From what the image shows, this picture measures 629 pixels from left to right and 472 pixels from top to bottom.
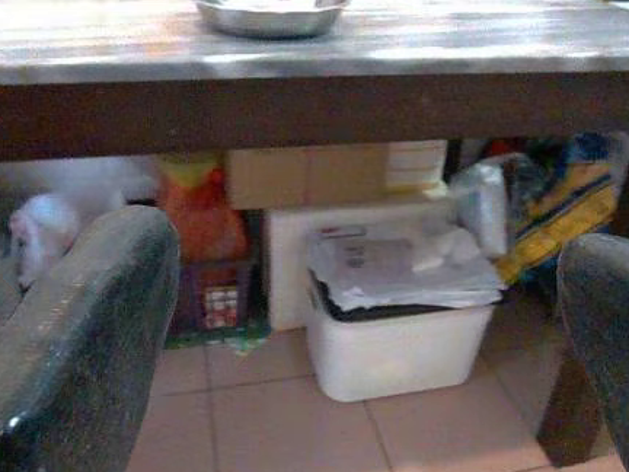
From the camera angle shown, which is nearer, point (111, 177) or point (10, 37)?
point (10, 37)

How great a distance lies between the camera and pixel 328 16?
52.9 cm

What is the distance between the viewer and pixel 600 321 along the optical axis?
0.087 m

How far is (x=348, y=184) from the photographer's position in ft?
3.594

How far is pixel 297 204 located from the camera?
109.2cm

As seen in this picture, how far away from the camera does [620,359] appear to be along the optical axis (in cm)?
8.2

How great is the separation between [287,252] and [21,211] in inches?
18.13

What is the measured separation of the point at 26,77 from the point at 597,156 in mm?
866

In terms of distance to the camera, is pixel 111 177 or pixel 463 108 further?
pixel 111 177

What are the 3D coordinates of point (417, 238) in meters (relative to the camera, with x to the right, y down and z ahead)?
(0.185, 0.003, 1.061)

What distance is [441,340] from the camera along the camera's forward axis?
1.018 m

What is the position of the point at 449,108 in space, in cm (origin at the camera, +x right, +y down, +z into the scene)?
(12.9, -12.3, 55.9)

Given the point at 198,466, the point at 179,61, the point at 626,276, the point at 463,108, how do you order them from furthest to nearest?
the point at 198,466 > the point at 463,108 > the point at 179,61 > the point at 626,276

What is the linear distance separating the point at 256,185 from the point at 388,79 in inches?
21.68

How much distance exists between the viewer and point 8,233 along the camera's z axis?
3.300 feet

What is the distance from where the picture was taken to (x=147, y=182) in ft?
3.840

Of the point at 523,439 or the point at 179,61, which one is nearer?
the point at 179,61

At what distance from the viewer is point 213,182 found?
3.554ft

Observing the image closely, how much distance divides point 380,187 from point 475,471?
51.6cm

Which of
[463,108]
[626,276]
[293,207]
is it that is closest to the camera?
[626,276]

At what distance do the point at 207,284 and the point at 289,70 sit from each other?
714mm

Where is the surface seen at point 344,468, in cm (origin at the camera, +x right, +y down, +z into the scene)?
(4.9, 37.1, 96.2)

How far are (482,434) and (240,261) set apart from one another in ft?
1.735
